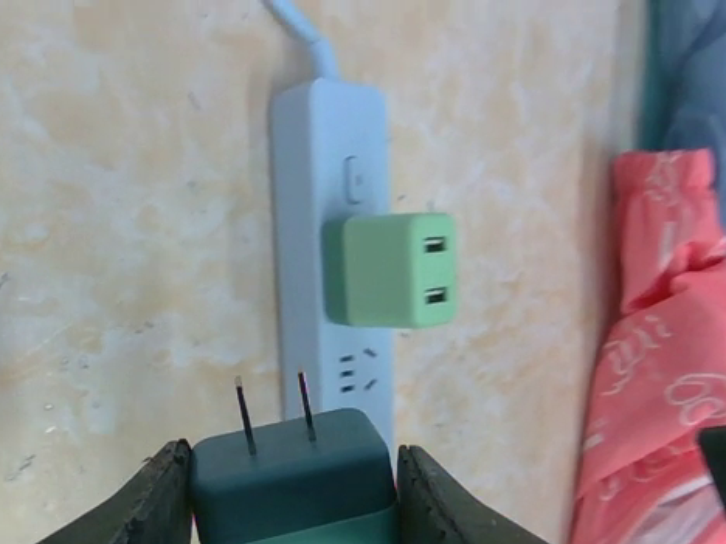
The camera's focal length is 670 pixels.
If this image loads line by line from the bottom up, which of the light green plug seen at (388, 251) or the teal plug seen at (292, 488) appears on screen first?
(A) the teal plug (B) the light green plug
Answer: A
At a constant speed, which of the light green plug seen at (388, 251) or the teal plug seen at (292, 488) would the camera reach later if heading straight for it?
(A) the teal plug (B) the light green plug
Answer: B
